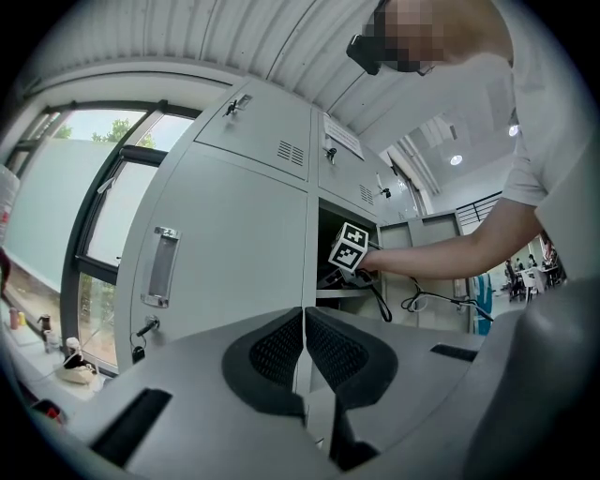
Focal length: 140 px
The estimated depth of point (217, 248) from the camera is 0.19 meters.
Measured in 3D, the distance from point (176, 176) to point (182, 159) is 0.04 meters.
The estimated depth of point (369, 263) from the camera is 0.32 meters.
Between point (345, 120) and point (176, 176), the one that lies farther from the camera is point (345, 120).
Point (404, 162) has a depth from the camera of 3.85 meters.
